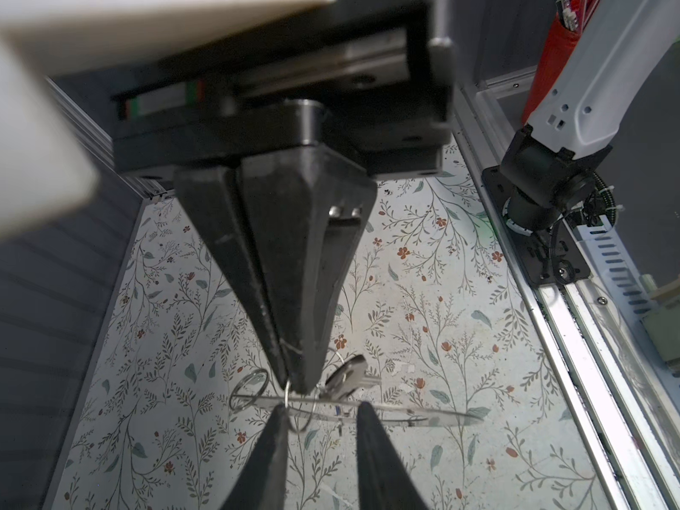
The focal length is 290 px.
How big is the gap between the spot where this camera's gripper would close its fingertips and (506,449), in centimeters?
33.5

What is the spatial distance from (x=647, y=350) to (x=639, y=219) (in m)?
0.17

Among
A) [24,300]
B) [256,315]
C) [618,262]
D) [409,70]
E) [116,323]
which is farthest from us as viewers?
[116,323]

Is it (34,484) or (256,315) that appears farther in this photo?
(34,484)

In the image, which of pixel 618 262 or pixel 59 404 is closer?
pixel 618 262

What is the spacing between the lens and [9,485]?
0.38 m

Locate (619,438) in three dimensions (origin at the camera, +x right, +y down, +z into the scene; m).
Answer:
(0.287, 0.177, 0.315)

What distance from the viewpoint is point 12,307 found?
0.42m

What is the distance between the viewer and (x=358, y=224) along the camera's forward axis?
0.11 metres

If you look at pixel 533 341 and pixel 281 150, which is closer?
pixel 281 150

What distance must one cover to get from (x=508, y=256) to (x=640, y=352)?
0.16 meters

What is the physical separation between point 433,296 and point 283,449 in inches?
14.68

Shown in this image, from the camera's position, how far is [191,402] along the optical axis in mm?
422

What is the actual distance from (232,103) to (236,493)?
0.09 m

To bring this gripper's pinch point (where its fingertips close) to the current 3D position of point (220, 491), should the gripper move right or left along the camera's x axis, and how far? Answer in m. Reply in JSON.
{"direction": "left", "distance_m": 0.149}

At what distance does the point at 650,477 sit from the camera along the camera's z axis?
0.30 metres

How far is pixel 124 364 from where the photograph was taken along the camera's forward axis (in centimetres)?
47.7

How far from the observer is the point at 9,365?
15.86 inches

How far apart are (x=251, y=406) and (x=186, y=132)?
0.41m

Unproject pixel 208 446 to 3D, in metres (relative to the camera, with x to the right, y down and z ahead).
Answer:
(-0.186, 0.251, 0.389)

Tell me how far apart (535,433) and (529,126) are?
31.3 centimetres

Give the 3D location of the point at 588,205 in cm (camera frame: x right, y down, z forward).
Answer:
(35.4, -6.7, 43.5)

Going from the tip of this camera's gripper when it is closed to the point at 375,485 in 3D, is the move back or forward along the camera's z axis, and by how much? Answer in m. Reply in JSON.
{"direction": "back", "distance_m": 0.029}

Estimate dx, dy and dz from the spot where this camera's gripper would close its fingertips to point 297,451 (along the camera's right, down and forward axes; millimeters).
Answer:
(-48, 185, 271)

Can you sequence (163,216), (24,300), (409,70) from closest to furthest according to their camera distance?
(409,70)
(24,300)
(163,216)

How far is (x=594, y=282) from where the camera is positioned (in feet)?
1.27

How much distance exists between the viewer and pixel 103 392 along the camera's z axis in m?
0.46
